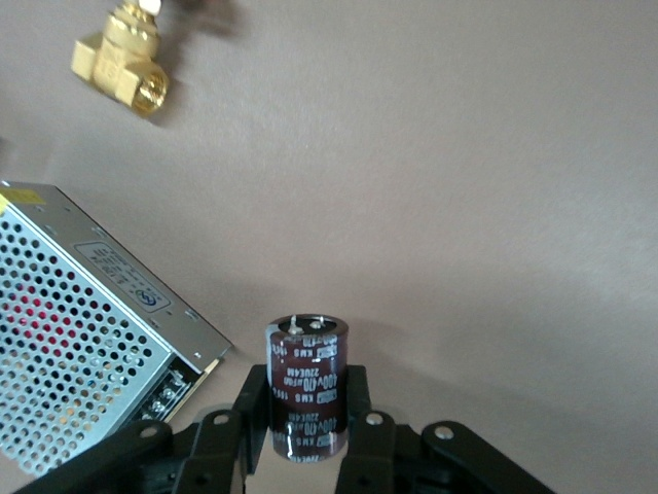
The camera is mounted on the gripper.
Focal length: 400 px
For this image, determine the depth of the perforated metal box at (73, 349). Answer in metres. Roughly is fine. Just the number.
0.18
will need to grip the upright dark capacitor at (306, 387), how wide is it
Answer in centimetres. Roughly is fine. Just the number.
3
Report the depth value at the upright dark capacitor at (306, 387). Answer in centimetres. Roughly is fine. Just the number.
14
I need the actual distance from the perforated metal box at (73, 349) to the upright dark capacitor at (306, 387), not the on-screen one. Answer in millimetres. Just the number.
117
